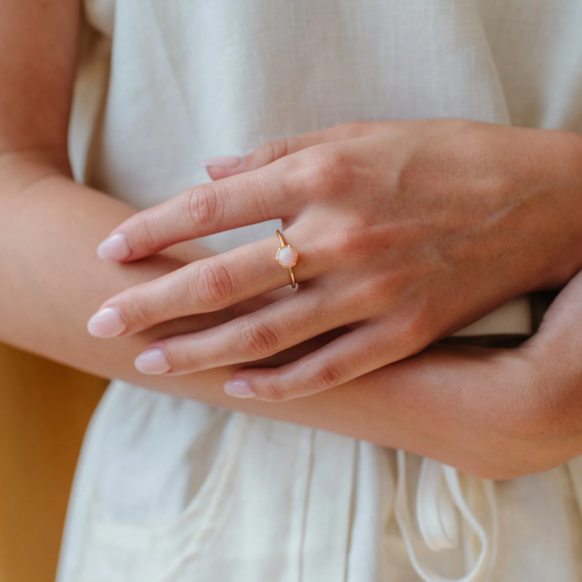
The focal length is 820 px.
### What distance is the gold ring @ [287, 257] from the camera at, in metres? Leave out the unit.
0.262

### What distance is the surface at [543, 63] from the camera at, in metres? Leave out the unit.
0.321

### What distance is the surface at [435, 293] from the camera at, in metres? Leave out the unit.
0.281

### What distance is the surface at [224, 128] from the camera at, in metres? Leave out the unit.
0.312

